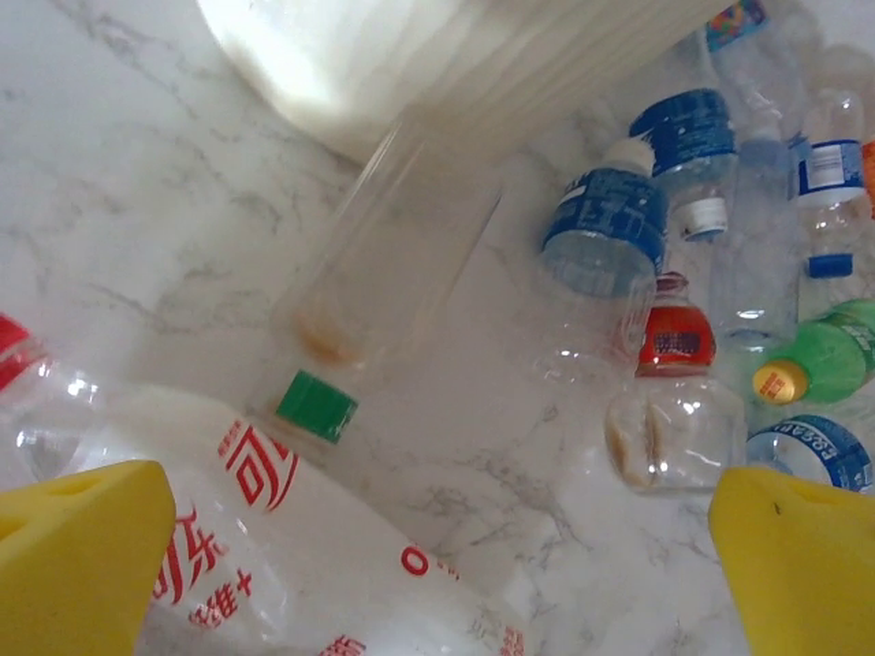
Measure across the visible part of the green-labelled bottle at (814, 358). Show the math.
Physical size ≈ 6.0 cm
Opposite edges: (814, 319), (814, 401)
Apparent size = 401 - 319 = 82 px
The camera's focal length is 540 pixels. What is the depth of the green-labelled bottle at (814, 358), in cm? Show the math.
Depth = focal length × physical size / apparent size = 540 × 6.0 / 82 = 39.5 cm
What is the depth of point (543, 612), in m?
0.28
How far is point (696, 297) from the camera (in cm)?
39.0
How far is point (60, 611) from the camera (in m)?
0.07
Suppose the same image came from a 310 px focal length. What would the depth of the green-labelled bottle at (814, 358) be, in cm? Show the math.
Depth = focal length × physical size / apparent size = 310 × 6.0 / 82 = 22.7 cm
